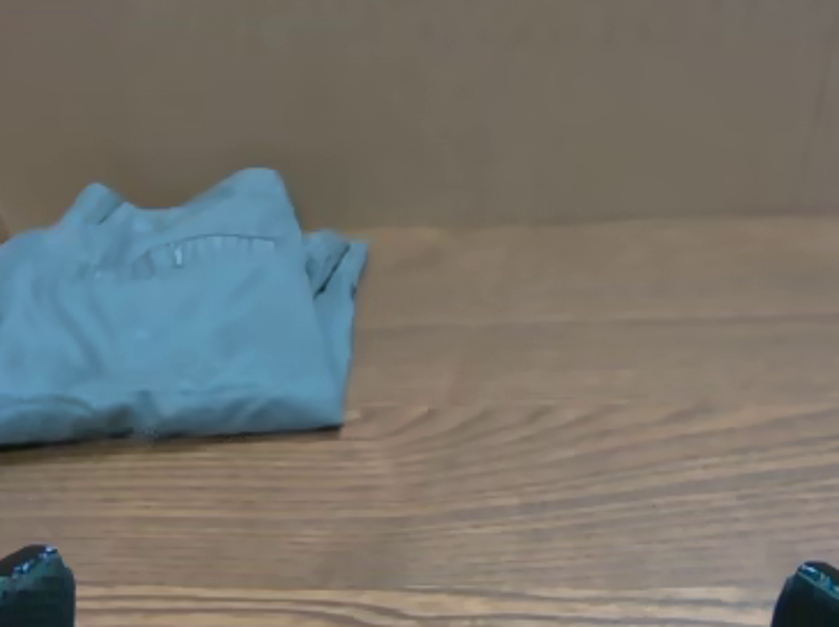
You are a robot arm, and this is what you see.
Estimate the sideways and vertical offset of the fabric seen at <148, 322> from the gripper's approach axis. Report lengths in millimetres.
166 left, then 118 down
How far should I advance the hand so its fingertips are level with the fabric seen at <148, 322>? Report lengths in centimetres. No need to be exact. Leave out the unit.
32
